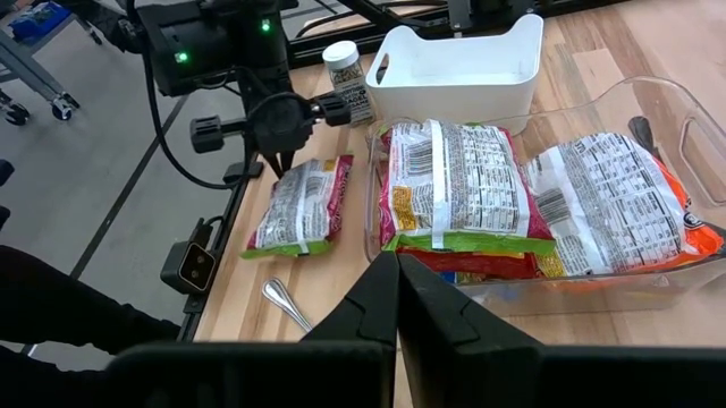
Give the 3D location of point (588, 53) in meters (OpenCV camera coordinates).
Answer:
(0.304, -0.208, 0.496)

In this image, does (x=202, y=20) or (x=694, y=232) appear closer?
(x=694, y=232)

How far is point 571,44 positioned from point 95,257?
215.9 cm

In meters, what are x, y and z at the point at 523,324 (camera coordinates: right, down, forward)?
(0.136, 0.101, 0.314)

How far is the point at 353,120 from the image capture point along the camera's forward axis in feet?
1.70

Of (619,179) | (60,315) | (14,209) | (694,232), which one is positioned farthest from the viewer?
(14,209)

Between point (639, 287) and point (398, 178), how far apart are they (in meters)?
0.19

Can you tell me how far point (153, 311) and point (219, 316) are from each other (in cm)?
138.3

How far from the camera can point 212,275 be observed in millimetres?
428

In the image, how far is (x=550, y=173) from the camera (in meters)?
0.30

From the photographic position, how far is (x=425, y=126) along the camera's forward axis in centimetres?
30.6

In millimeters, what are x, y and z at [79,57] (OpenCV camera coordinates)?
(-2842, -1492, 3647)

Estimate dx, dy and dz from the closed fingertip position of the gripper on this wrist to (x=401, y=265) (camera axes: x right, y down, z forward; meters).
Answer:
(-0.001, -0.003, -0.016)

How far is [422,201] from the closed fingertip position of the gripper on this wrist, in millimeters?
155

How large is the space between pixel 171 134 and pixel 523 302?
2512 mm

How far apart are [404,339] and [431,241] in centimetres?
16.6

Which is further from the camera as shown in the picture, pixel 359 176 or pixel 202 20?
pixel 359 176

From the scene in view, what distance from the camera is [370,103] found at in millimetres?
491

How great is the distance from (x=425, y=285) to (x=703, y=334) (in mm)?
321

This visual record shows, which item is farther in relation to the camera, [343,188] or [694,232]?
[343,188]

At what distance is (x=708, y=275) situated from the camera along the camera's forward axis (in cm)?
24.4

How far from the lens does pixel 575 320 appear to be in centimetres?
30.5

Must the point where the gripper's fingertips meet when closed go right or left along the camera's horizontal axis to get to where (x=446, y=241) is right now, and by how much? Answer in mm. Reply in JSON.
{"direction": "right", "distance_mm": 45}

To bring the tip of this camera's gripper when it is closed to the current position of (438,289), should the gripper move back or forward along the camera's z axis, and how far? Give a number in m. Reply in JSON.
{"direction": "back", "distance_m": 0.030}

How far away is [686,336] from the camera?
0.28m

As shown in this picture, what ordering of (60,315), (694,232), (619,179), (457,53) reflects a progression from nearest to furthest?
(694,232) < (619,179) < (457,53) < (60,315)

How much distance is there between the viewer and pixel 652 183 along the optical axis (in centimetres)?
24.9
